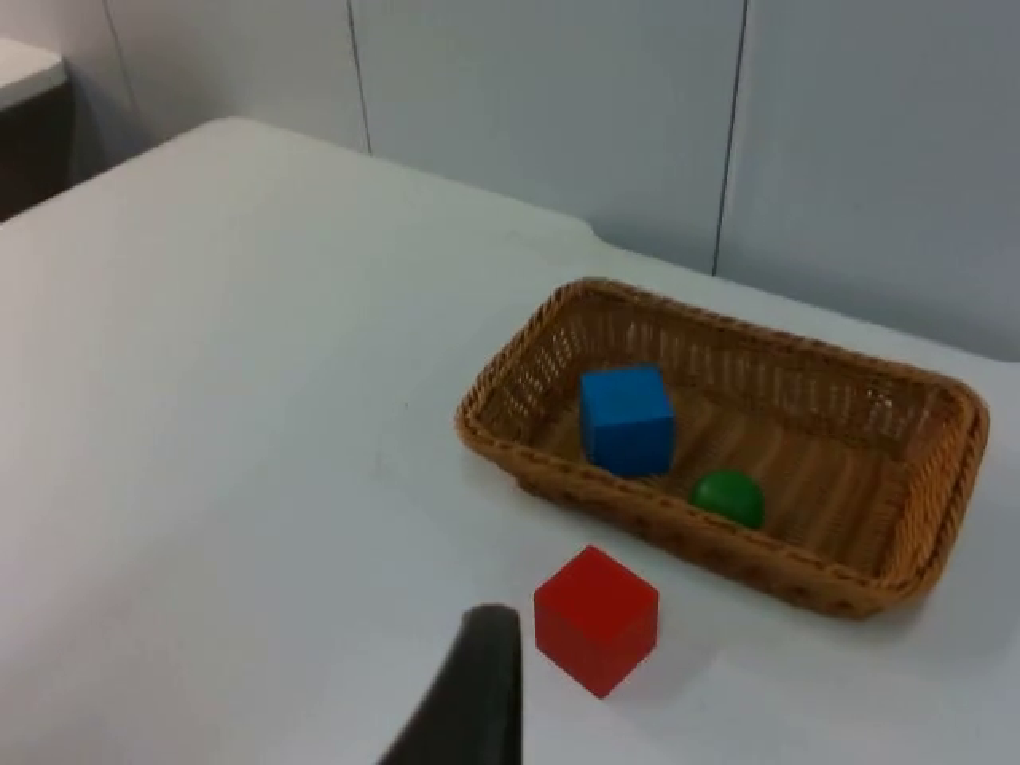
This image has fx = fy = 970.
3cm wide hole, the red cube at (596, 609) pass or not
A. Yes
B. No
B.
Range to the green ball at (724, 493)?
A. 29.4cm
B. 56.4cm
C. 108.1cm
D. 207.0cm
B.
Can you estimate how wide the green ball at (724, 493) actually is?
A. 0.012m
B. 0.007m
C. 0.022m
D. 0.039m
D.
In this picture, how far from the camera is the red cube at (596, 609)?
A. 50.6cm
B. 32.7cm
A.
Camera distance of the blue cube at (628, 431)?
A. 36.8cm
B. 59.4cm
B.
